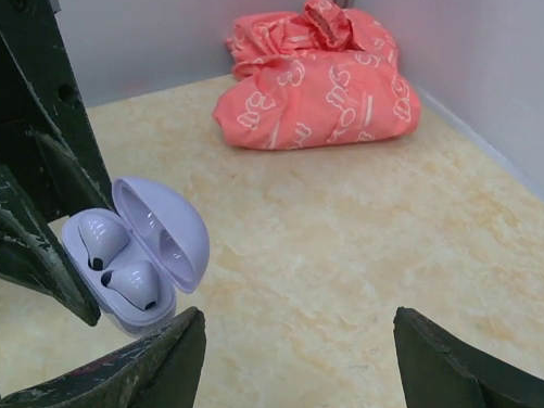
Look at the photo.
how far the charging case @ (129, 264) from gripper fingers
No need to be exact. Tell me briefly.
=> Around 0.06 meters to the charging case @ (129, 264).
